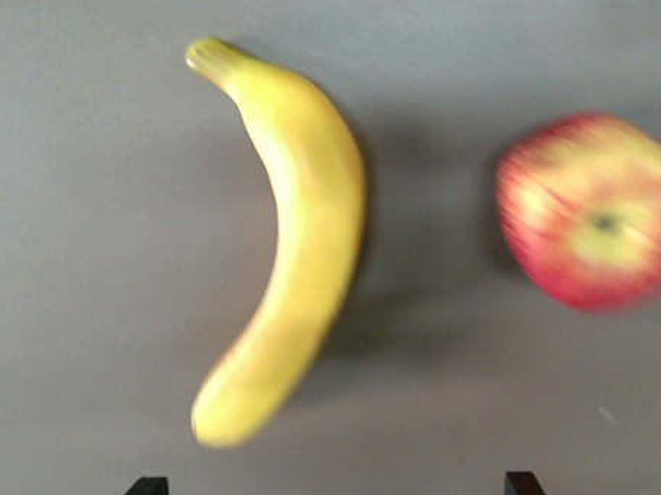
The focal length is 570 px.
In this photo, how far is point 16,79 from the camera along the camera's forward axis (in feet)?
0.874

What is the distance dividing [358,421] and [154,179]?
15.8 cm

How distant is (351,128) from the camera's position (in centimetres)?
25.1

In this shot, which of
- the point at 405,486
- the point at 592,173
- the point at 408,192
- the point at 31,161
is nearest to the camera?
the point at 592,173

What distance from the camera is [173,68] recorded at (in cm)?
25.5

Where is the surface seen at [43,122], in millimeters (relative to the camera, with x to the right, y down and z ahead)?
(-130, -57, 271)

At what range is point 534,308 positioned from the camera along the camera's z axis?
264 mm

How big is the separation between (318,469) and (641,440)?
0.172 meters

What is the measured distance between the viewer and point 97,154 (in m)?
0.272

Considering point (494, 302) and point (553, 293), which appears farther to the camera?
point (494, 302)

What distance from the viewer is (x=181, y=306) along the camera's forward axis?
291 mm

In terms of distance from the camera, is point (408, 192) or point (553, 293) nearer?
point (553, 293)

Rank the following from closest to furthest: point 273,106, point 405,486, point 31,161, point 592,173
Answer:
point 592,173 → point 273,106 → point 31,161 → point 405,486

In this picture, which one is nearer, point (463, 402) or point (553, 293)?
point (553, 293)

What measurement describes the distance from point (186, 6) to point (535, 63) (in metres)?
0.147

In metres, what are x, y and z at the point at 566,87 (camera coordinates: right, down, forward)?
(0.099, -0.067, 0.232)

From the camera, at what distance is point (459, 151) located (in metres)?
0.247

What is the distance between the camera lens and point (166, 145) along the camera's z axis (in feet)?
0.873

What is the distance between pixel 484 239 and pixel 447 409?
0.306 feet

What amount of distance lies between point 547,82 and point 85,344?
0.260 m

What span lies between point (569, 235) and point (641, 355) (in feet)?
0.362

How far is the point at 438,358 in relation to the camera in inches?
10.99

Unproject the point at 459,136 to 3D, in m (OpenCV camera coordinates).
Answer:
(0.056, -0.048, 0.245)
